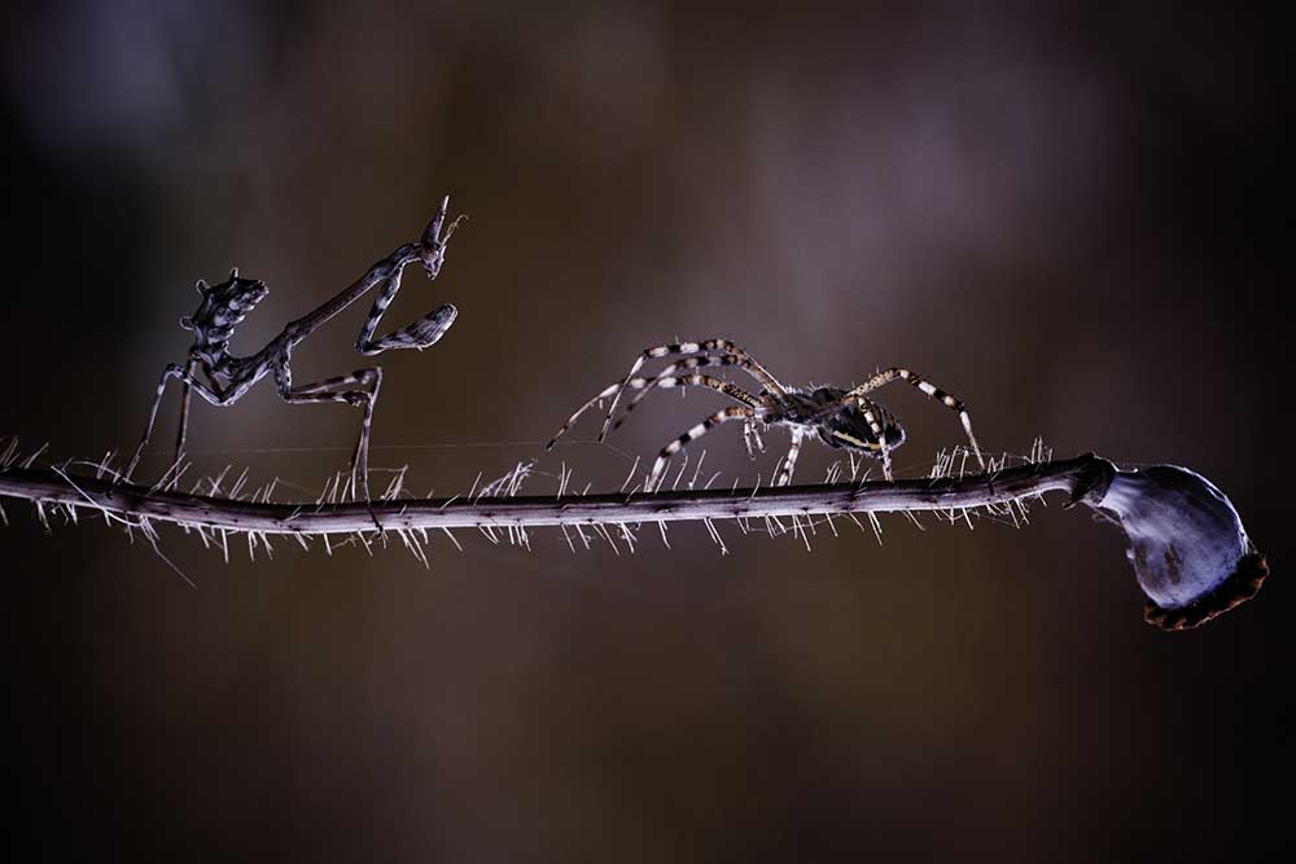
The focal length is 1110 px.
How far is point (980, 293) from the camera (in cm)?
14.2
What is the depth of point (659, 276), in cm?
14.3
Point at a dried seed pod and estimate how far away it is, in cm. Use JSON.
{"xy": [1183, 544], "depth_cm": 9.0}
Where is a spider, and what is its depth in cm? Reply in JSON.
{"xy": [771, 406], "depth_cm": 11.0}
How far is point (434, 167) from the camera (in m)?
0.139
